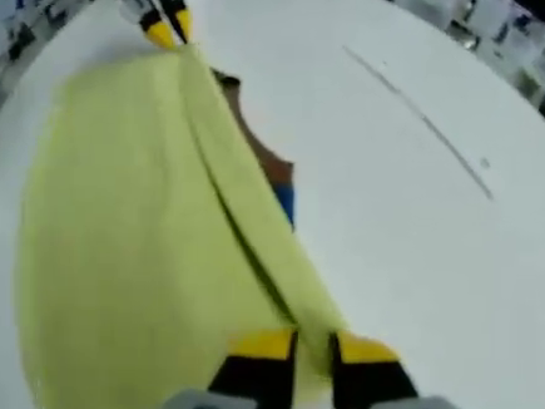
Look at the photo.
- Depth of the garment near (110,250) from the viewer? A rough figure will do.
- about 13 centimetres
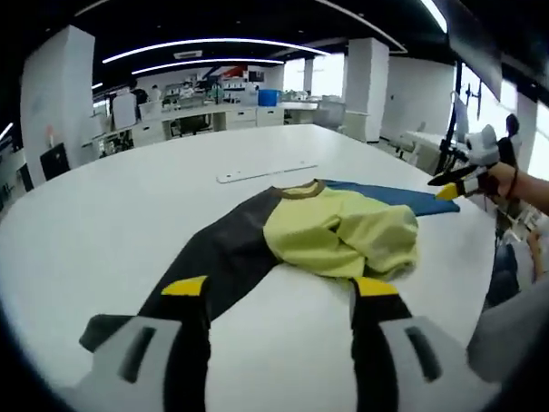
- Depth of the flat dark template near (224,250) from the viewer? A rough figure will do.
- about 27 centimetres
